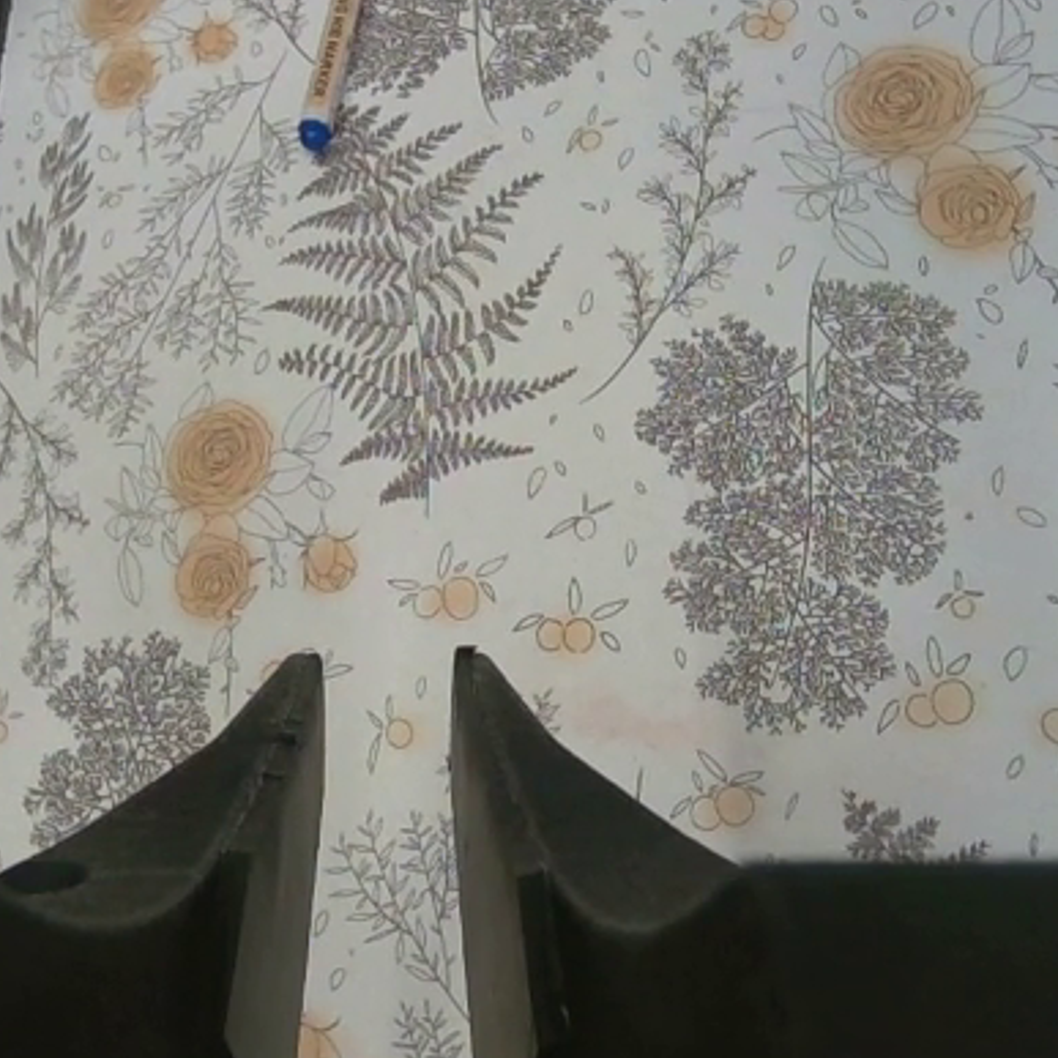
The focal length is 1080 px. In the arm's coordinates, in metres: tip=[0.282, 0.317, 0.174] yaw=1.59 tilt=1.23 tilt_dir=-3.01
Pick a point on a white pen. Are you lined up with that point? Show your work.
White pen: at (326, 94)
Going straight down, the gripper lands at: (562, 798)
Error right in the picture ~ -0.068 m
Error up in the picture ~ 0.240 m
Picture right, in the arm's axes = (cos(yaw), sin(yaw)) = (cos(1.59), sin(1.59)) = (-0.019, 1.000)
Picture up, in the arm's axes = (-sin(yaw), cos(yaw)) = (-1.000, -0.019)
Move = error right * picture right + error up * picture up = -0.068 * (-0.019, 1.000) + 0.240 * (-1.000, -0.019) = (-0.239, -0.073) m
Goal = tip + move = (0.282, 0.317) + (-0.239, -0.073) = (0.043, 0.244) m
Distance to move = sqrt((-0.239)**2 + (-0.073)**2) = 0.250 m
Lined up (within 0.02 m)? 0.250 >= 0.02, so no
